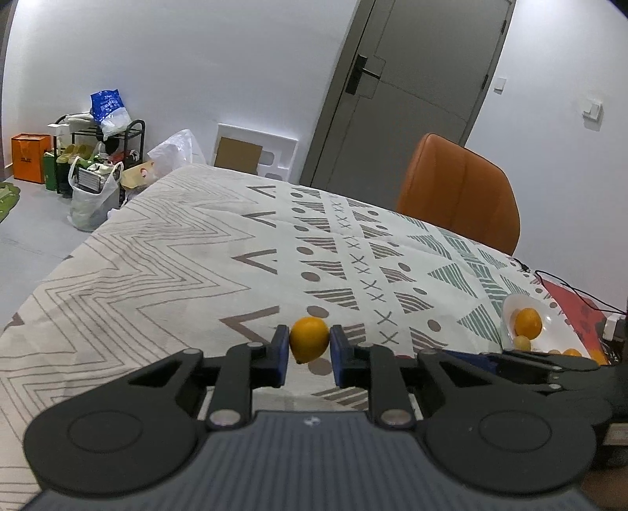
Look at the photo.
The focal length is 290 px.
the small orange fruit at (309,338) / the orange chair at (459,188) distance (centimeters):
77.8
distance between the shoe rack at (98,146) and the patterned tablecloth at (177,252) (centimeters):
164.5
the grey door at (412,98) z distance from camera (centimeters):
138.1
farther object (the patterned tablecloth at (177,252) | the small orange fruit at (309,338)):
patterned tablecloth
pixel (468,251) range from camera (centimeters):
46.6
the orange chair at (459,188) or the shoe rack at (98,146) farther away:
shoe rack
est. distance pixel (429,408) to the grey door at (412,98) (centimeters):
170.8
pixel (508,317) vs pixel (429,408) farther:
pixel (508,317)
